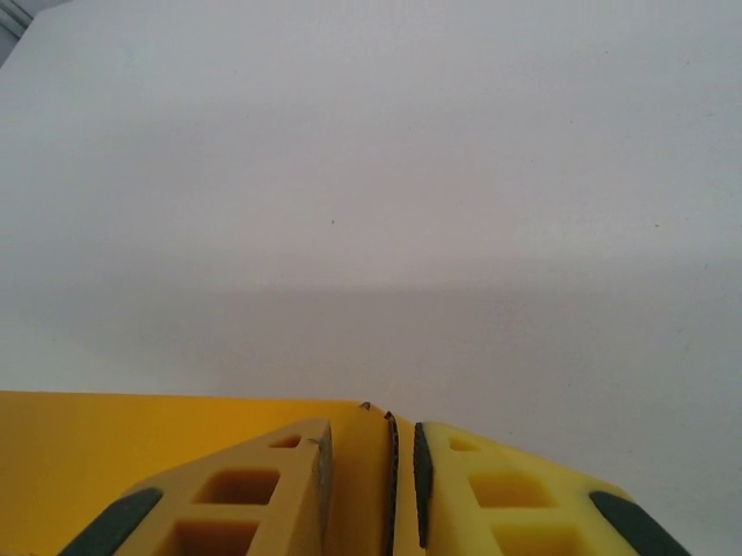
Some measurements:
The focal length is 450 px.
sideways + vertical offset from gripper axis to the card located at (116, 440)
left 76 mm and down 28 mm
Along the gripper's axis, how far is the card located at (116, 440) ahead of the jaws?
~29 mm
